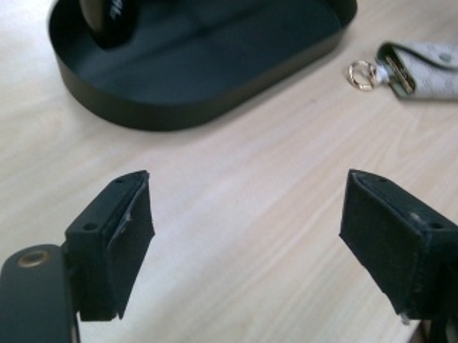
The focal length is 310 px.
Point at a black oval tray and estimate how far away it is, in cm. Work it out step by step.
Location: (212, 49)
Opposite edges: (59, 65), (305, 65)
Span in pixels = 305 - 59 = 246 px
Real span ≈ 19.3 cm
Distance from the camera = focal length · real span / span in pixels = 310 · 19.3 / 246 = 24.3 cm
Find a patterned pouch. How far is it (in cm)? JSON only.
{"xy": [428, 70], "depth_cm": 27.5}
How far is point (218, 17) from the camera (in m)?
0.293
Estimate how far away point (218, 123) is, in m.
0.230
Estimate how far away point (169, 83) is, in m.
0.242
